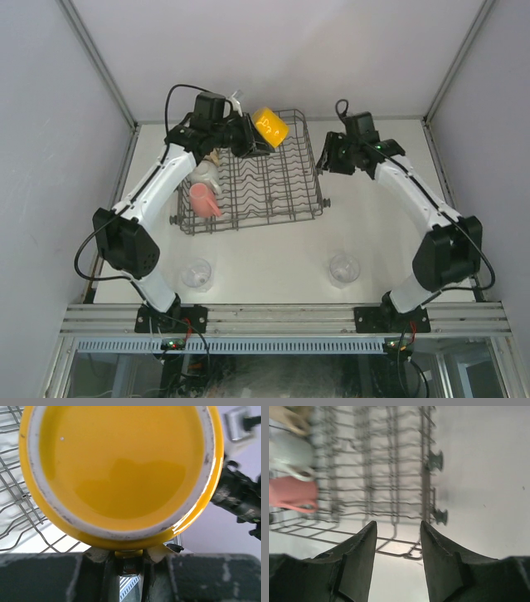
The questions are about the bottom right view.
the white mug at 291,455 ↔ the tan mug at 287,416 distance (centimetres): 8.4
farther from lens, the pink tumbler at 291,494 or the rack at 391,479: pink tumbler
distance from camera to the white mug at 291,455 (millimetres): 381
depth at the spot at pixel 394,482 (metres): 0.352
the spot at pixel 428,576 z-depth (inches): 4.3
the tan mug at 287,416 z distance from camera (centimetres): 35.6
